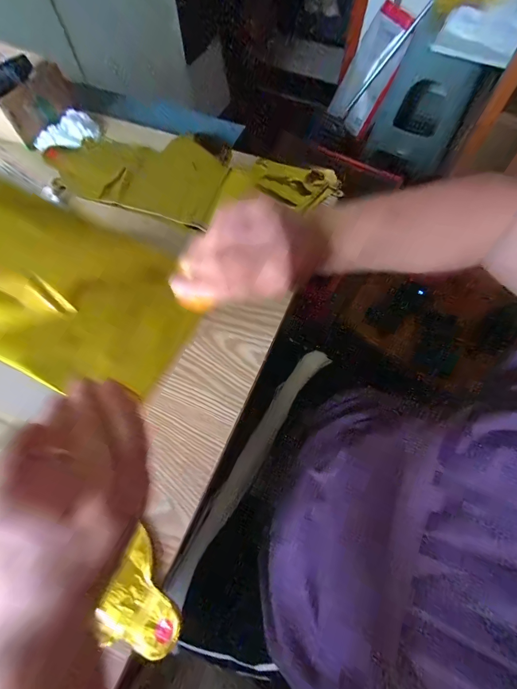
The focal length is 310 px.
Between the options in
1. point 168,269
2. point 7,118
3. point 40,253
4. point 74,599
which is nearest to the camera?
point 74,599

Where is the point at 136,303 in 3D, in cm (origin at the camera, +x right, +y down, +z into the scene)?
(-10.6, -3.5, 26.7)

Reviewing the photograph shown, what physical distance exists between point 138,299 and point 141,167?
1.207 feet

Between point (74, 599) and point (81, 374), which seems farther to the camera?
point (81, 374)

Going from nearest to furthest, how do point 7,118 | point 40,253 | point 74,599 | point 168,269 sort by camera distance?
point 74,599 → point 40,253 → point 168,269 → point 7,118

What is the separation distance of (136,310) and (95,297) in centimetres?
3.3

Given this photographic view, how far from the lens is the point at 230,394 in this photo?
0.331 meters

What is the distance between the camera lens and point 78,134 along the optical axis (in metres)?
0.510

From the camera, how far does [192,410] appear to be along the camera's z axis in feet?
1.063

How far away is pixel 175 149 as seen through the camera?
51.5 cm

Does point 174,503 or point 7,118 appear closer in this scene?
point 174,503

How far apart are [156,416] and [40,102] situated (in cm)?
55.4

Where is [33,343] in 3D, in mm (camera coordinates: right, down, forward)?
(-168, 0, 228)

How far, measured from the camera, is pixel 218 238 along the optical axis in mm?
226

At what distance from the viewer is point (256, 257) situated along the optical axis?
222 mm

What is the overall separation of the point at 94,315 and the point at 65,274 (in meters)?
0.037

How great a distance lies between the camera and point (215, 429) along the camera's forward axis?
1.037 ft

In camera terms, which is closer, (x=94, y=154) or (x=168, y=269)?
(x=168, y=269)

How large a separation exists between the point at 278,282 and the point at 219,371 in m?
0.148

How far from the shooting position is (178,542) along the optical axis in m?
0.273

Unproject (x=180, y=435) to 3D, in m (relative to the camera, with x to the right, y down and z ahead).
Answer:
(-0.081, 0.094, 0.314)

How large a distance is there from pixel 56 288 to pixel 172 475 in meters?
0.195

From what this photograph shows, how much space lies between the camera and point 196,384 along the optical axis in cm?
33.7
